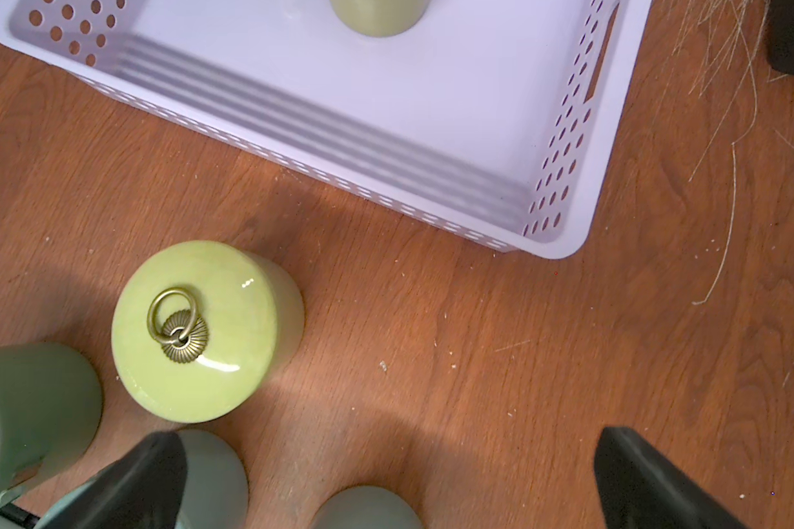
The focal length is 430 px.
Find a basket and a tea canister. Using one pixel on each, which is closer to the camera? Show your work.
Basket: pixel (458, 121), depth ~ 31.1 cm
Tea canister: pixel (208, 320), depth ~ 19.7 cm
Compare the depths: 19.7 < 31.1
Closer: tea canister
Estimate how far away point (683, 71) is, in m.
0.321
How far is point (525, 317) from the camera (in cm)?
28.8
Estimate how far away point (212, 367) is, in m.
0.195
